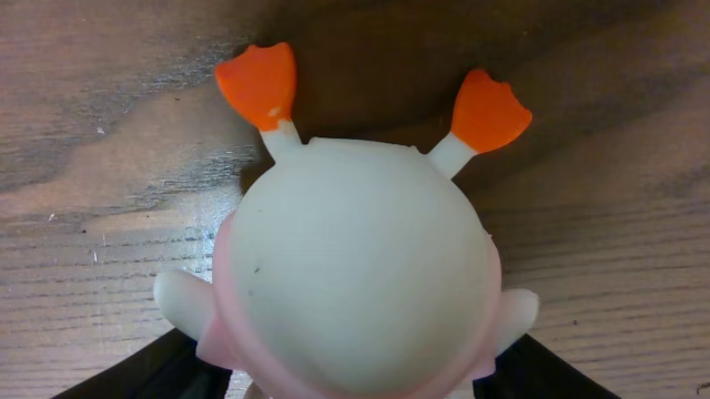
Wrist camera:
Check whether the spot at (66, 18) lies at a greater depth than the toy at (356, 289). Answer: Yes
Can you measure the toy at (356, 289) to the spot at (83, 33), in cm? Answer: Approx. 8.1 centimetres
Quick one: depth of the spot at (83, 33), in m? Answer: Approx. 0.078 metres
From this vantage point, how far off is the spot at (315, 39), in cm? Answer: Approx. 7.6 centimetres
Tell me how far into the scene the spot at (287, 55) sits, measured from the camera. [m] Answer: Approx. 0.075 metres
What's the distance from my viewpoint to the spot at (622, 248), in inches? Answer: Approx. 3.6 inches
